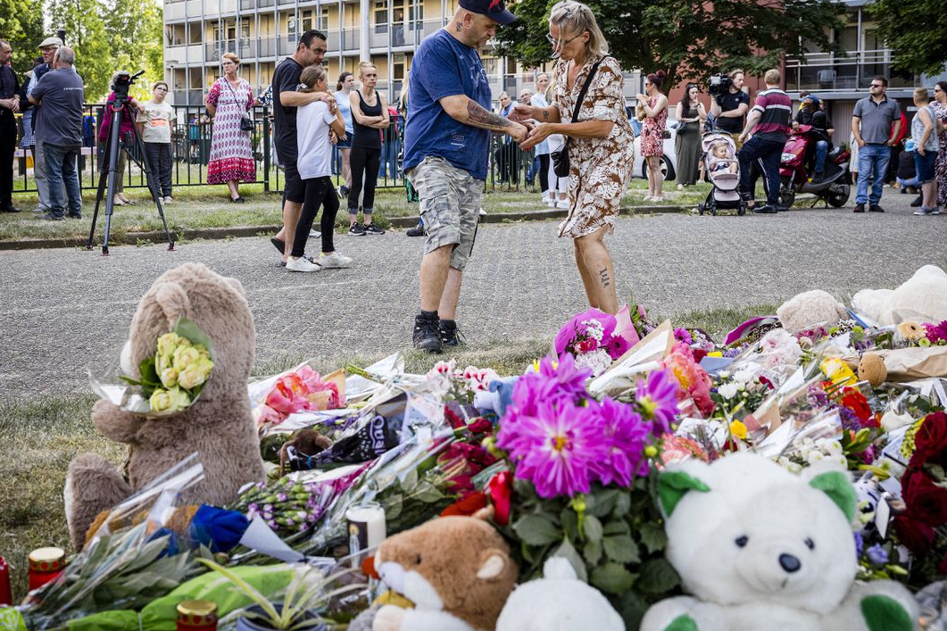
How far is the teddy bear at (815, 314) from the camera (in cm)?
461.7
